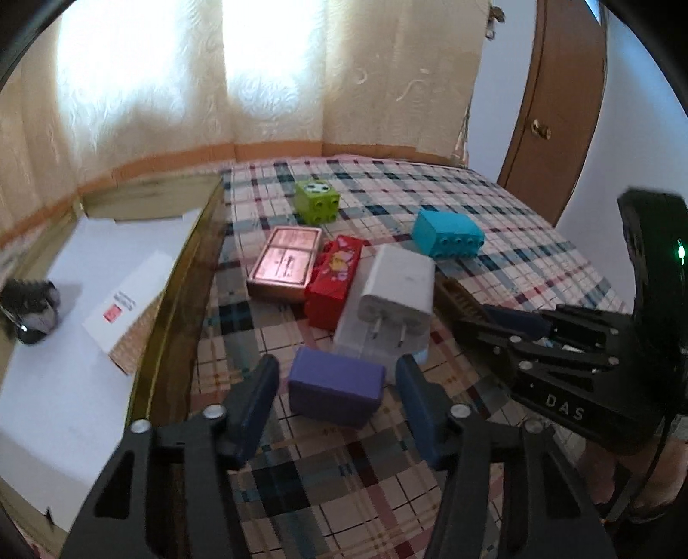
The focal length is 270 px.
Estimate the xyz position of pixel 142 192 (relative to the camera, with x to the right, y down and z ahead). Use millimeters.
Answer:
(-195, -103, 197)

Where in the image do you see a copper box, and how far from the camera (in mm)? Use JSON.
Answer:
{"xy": [285, 267], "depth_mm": 175}

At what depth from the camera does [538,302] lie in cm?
21.4

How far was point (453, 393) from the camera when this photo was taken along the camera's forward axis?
0.462 feet

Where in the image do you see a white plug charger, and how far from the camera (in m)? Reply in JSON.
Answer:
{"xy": [399, 288], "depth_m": 0.130}

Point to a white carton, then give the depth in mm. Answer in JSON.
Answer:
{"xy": [128, 301], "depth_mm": 118}

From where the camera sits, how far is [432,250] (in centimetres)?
22.4

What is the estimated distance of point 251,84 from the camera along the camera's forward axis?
0.879ft

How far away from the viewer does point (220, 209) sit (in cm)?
19.7

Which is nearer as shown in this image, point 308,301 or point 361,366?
point 361,366

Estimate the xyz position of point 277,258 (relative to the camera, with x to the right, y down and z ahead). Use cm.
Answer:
(-4.2, -2.5, 18.1)

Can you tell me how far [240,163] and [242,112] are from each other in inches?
3.28

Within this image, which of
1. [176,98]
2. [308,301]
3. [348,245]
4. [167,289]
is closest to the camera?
[167,289]

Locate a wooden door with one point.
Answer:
(554,107)

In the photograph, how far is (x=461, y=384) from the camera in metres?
0.146

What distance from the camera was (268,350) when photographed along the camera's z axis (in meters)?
0.149

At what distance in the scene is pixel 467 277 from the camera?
223 mm

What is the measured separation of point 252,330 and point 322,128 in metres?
0.364

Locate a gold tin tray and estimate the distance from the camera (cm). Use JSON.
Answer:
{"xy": [180, 301], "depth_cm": 11.9}

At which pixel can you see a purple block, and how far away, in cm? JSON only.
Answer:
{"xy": [336, 394], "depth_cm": 9.6}

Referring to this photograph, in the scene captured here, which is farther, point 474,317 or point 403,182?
point 403,182

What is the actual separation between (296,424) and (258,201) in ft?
0.782

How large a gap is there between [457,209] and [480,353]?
258 millimetres
